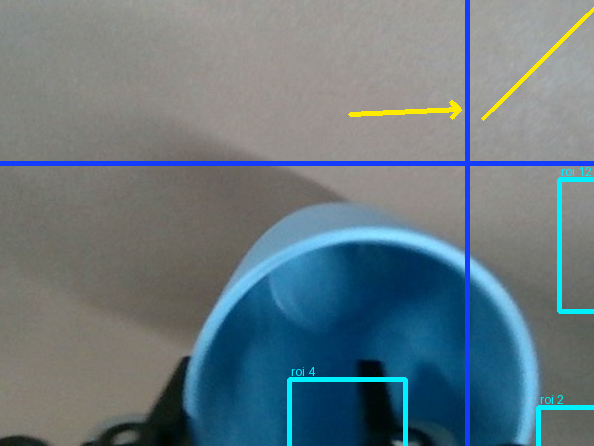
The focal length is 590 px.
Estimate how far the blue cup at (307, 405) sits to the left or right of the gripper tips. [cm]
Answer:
right: 0.7
